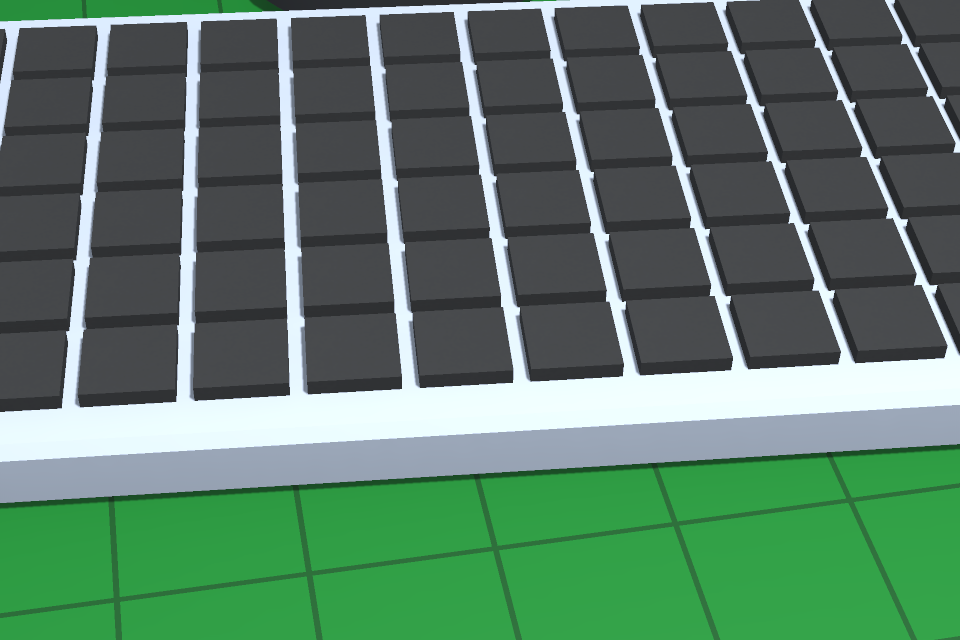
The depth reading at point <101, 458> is 29.1 cm.
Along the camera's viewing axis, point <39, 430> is 29.2 cm out.
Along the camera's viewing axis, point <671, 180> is 34.0 cm out.
